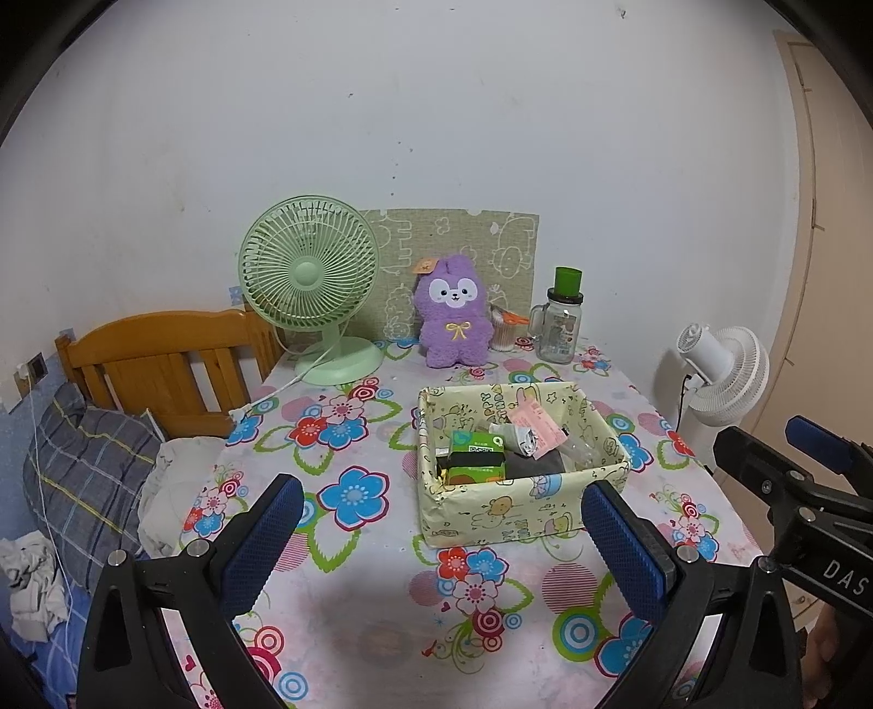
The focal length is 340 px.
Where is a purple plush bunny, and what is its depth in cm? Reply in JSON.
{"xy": [450, 296], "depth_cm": 60.9}
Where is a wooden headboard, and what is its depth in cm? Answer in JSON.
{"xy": [153, 336], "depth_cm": 62.3}
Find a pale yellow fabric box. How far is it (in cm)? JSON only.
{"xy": [486, 513], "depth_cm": 26.5}
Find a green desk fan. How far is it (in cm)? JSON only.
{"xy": [310, 254], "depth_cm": 42.4}
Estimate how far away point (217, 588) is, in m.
0.054
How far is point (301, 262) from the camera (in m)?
0.420
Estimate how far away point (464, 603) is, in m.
0.255
